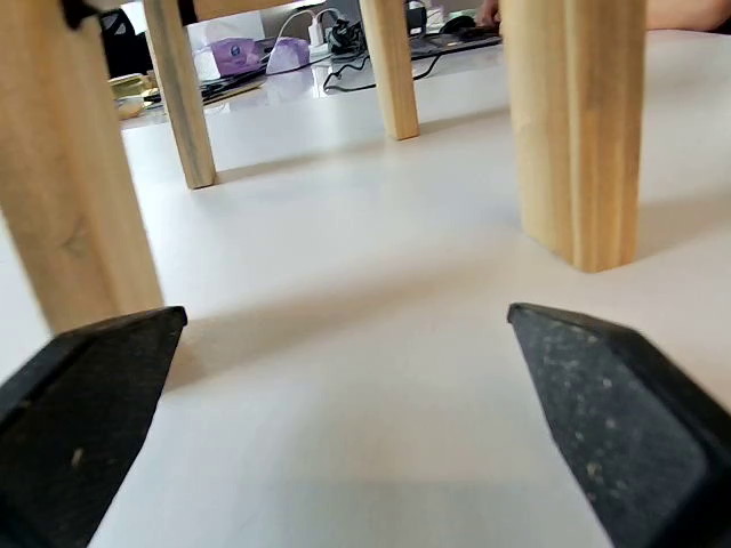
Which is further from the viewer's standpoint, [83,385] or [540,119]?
[540,119]

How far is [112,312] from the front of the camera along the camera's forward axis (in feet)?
0.378

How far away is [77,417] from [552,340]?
0.096 meters

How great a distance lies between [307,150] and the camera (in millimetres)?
342

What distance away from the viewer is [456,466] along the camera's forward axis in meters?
0.093

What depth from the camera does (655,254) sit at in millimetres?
145

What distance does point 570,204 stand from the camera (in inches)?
5.50

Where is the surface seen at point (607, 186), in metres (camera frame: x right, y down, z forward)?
(0.095, -0.040, 0.131)

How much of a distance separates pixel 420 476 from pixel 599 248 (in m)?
0.117

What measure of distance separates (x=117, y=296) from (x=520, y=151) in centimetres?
16.7

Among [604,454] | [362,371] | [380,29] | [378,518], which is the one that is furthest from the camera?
[380,29]

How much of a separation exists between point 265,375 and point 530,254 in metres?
0.127

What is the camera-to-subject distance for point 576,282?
140 millimetres

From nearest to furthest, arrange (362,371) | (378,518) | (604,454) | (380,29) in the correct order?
(604,454) < (378,518) < (362,371) < (380,29)

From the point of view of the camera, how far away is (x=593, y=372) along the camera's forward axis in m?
0.065

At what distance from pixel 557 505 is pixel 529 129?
0.133 m

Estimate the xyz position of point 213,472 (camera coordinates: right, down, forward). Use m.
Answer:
(-0.041, 0.051, 0.099)

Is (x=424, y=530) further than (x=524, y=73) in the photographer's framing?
No

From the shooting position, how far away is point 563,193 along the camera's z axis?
0.459 feet

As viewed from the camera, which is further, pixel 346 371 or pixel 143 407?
pixel 346 371

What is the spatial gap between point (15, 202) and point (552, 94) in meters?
0.178

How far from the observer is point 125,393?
0.075m

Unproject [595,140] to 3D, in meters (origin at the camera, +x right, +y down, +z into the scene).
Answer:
(0.087, -0.055, 0.125)
